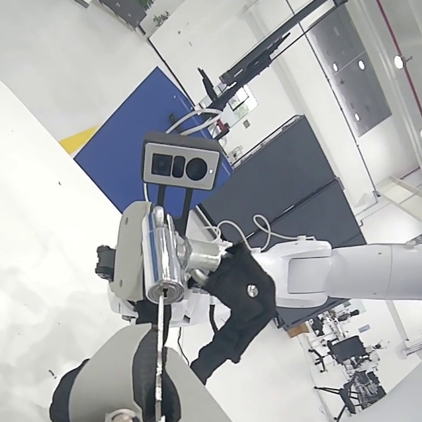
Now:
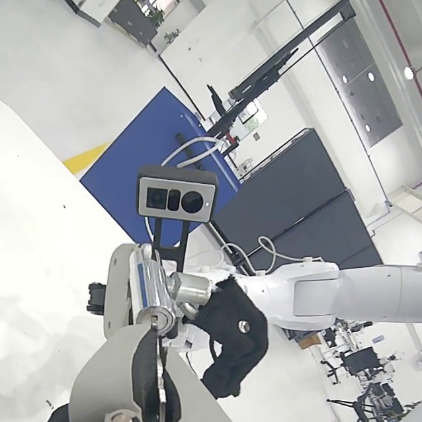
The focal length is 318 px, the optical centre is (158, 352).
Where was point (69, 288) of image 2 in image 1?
[68, 264]
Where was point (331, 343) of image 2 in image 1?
[318, 332]
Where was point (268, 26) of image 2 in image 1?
[258, 11]
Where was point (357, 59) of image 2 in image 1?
[347, 47]
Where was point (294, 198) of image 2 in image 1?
[284, 186]
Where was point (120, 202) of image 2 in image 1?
[113, 181]
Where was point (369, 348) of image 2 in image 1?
[355, 337]
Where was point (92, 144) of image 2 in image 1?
[81, 127]
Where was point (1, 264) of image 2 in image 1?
[0, 237]
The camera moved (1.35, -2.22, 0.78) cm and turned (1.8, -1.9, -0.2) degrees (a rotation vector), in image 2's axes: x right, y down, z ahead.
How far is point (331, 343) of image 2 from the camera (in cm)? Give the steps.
Same point in image 1: (318, 332)
Lens distortion: small
Corrected for the turn = (318, 332) rotated by (-1.8, 1.9, 0.2) degrees = (331, 342)
Parallax in y = 342 - 343 = -1 px, too small to triangulate
Depth by eye ≈ 516.7 cm
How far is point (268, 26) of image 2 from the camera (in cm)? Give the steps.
Same point in image 1: (258, 11)
Lens distortion: too large to triangulate
Depth by eye ≈ 480.5 cm
